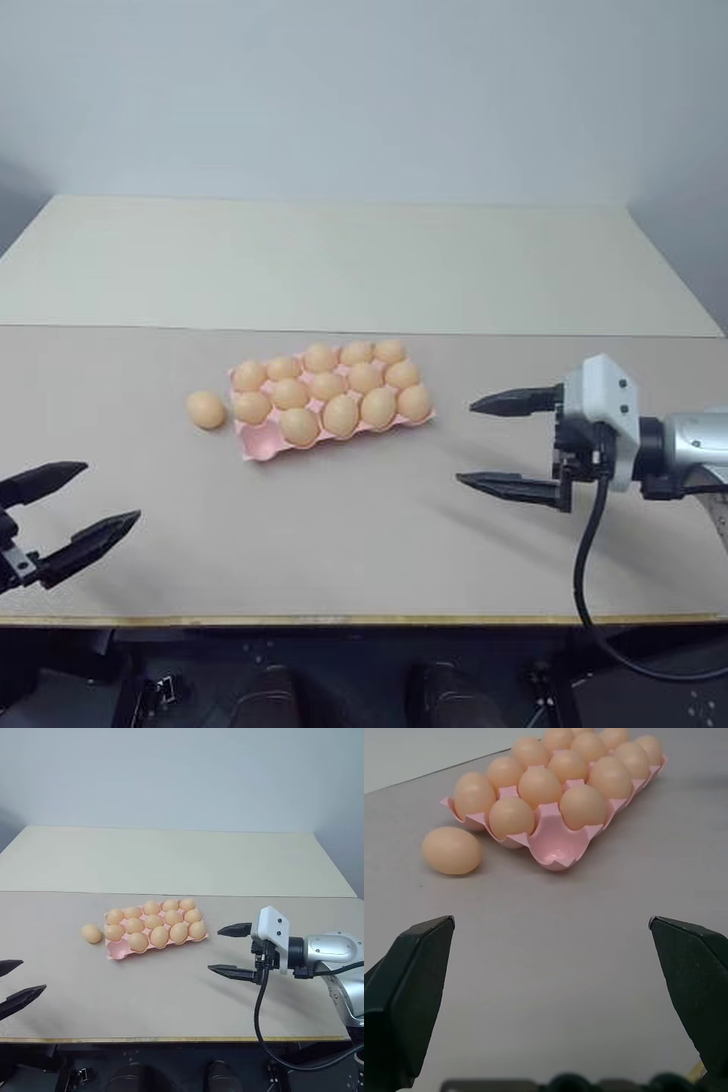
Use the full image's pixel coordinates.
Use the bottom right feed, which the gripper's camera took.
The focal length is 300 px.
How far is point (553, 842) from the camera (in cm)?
25.0
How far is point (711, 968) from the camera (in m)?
0.071
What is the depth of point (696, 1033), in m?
0.077
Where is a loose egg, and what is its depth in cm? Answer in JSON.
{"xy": [452, 851], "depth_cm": 22.6}
